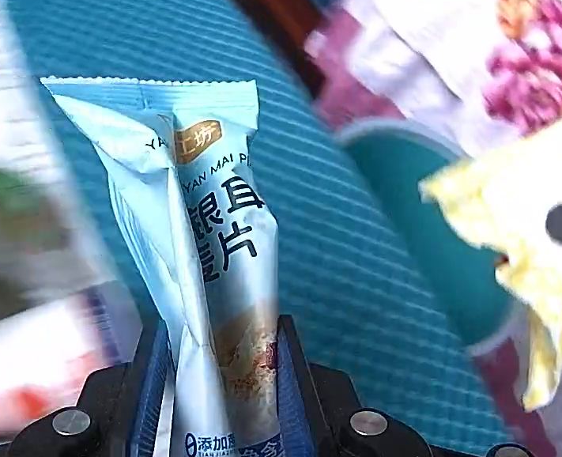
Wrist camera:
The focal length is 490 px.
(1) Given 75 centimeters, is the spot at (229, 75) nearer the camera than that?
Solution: Yes.
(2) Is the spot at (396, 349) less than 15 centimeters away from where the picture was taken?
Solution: No.
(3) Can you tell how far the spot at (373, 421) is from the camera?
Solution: Approximately 8.2 centimeters.
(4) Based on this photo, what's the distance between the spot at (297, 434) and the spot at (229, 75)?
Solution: Approximately 29.9 centimeters.
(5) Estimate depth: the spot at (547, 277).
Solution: Approximately 22.0 centimeters.
